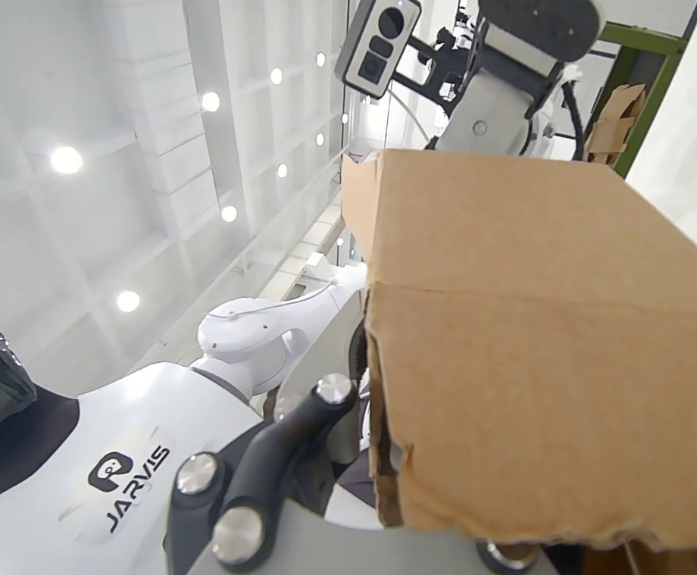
<question>What's the depth to the carton @ (560,373) (feet)? Leave out the unit.</question>
<answer>0.2</answer>
<question>What's the depth to the point at (326,30) (feet)? Leave out the unit.</question>
<answer>20.6</answer>
<question>What's the depth to the point at (115,98) (feet)? Leave out the unit.</question>
<answer>13.7</answer>
<question>What's the depth to the point at (308,124) (feet)? Leave out the unit.</question>
<answer>21.8</answer>
<question>What's the depth to the point at (130,359) (feet)? Leave out the unit.</question>
<answer>15.7</answer>
<question>What's the depth to the point at (57,244) (feet)? Leave out the unit.</question>
<answer>13.0</answer>
<question>what is distance of the point at (429,203) to the camera
In feet, please. Leave out the unit.</question>
<answer>0.3</answer>
<question>how far apart the point at (57,244) and the carton @ (560,373)
In feet, please. Leave out the unit.</question>
<answer>16.5</answer>
